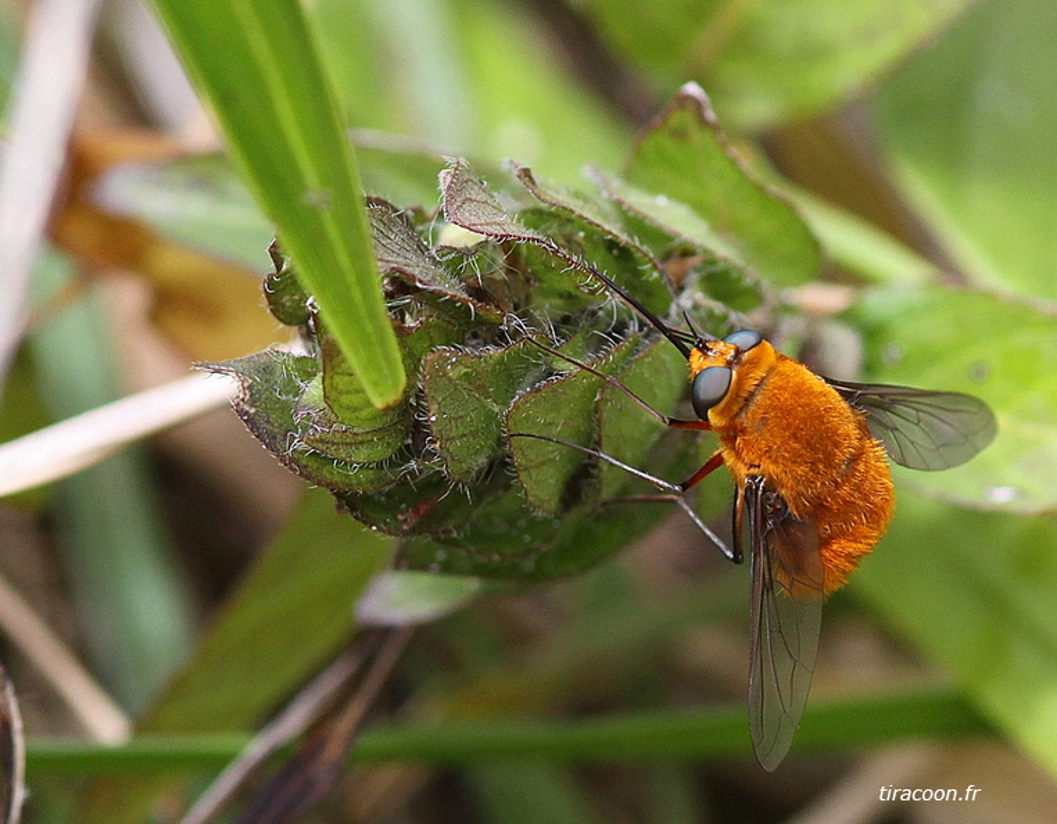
### In this picture, how far from the camera is the orange fly? Answer in a sentence.
It's roughly 47 millimeters from the lens.

